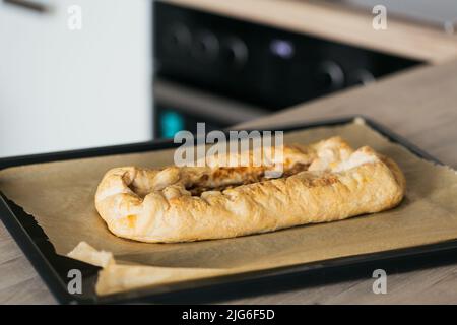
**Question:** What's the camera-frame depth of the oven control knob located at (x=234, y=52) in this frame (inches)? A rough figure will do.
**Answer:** I'd say 84 inches.

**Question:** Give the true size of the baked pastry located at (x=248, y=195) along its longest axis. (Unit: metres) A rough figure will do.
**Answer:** I'd guess 0.26 metres.

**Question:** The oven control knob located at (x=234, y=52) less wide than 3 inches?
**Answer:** yep

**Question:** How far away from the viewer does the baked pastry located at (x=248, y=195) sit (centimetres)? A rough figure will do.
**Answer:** Maybe 108 centimetres.

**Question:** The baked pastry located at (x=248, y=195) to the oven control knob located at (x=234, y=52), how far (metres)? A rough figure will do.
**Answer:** About 1.07 metres apart.

